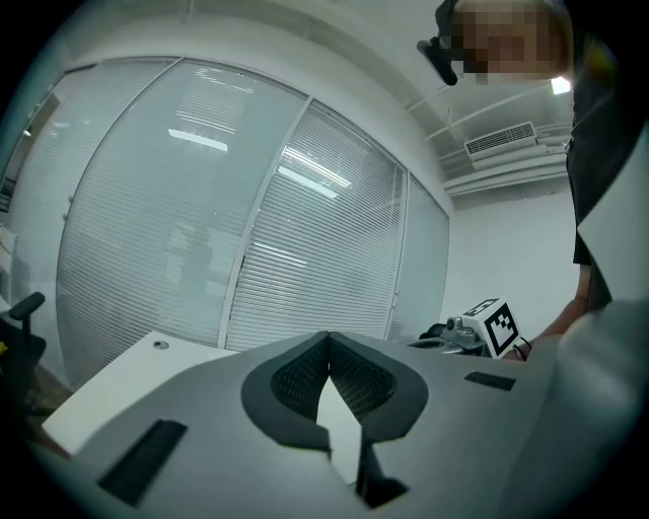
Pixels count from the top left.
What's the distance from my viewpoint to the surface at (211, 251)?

Approximately 556 mm.

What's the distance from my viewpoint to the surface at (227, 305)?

Approximately 575 mm.

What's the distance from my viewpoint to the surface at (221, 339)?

Approximately 549 mm.

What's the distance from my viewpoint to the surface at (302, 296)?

Approximately 743 mm.

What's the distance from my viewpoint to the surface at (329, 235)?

Approximately 820 mm.

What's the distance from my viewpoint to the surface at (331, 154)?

Approximately 840 mm.

